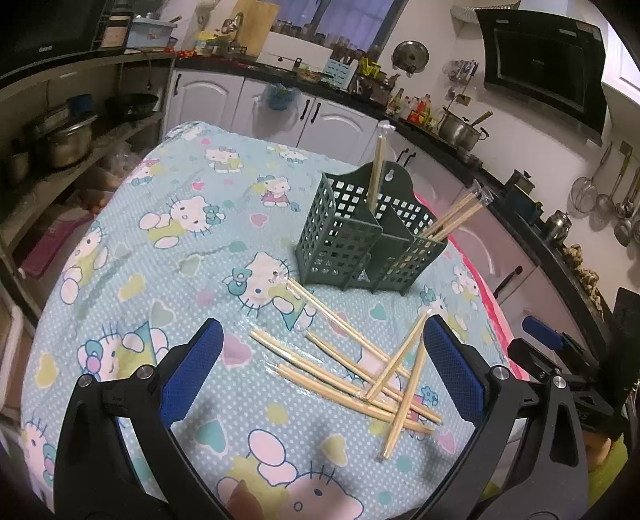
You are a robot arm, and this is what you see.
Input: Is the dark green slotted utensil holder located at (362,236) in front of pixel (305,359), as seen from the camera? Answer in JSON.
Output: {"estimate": false}
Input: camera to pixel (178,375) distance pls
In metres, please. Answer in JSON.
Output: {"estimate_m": 0.068}
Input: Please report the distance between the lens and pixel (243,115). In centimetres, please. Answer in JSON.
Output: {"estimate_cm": 115.6}
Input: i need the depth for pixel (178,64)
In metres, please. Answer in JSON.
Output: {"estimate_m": 0.841}
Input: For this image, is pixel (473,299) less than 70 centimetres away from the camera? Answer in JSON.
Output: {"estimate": true}
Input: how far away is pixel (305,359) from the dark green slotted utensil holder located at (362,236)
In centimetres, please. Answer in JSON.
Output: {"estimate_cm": 14.2}
